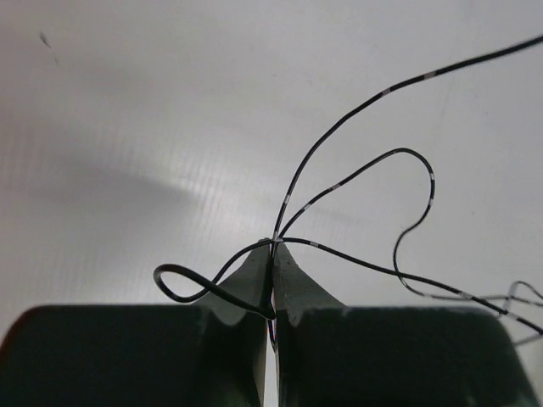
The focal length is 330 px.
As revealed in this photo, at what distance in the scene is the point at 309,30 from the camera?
24.1 centimetres

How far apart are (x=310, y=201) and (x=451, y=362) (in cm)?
23.2

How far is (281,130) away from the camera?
0.796 feet

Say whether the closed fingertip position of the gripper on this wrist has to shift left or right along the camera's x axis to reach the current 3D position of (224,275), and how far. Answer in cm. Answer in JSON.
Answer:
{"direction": "left", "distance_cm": 3.4}

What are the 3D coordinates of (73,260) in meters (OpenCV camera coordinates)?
(-0.121, 0.031, 0.199)

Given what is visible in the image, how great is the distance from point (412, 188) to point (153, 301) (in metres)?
0.24

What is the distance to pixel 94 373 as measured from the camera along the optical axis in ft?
0.10

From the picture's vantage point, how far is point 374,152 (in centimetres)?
28.1

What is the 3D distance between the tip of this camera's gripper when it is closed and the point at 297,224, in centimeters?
11.1

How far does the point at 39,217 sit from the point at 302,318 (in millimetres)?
203

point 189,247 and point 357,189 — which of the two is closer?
point 189,247

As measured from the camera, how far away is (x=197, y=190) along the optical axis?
0.22m

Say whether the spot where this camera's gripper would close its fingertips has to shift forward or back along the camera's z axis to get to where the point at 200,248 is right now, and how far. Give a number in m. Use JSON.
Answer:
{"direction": "forward", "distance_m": 0.080}

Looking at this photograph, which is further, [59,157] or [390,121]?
[390,121]

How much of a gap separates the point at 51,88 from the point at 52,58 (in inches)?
0.64

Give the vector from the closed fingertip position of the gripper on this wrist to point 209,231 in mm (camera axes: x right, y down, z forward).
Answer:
(-43, -1, 81)

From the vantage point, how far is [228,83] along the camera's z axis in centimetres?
22.2

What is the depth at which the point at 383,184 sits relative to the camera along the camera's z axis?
0.29 meters

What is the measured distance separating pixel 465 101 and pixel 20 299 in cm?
38.8

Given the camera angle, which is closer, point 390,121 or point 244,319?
point 244,319

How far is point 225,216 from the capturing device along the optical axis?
234 millimetres

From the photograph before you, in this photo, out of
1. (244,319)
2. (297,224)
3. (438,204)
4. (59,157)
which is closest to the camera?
(244,319)

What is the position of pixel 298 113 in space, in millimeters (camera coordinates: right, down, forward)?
(18, -71, 246)

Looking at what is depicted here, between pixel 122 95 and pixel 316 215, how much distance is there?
0.521 feet

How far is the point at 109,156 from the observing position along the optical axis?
0.20m

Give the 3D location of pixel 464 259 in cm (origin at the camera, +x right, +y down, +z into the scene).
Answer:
(20.2, 5.4, 34.9)

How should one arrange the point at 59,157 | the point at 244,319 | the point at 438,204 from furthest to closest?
the point at 438,204 > the point at 59,157 > the point at 244,319
